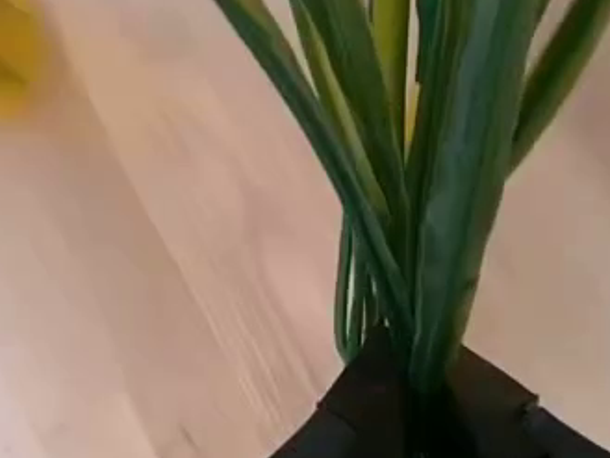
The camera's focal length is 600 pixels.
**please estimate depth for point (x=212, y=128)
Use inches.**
9

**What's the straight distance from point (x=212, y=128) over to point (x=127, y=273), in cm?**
7

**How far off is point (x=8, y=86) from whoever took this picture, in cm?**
24

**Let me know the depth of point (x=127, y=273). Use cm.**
24

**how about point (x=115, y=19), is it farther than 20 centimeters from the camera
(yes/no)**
yes

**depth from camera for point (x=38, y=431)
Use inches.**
10

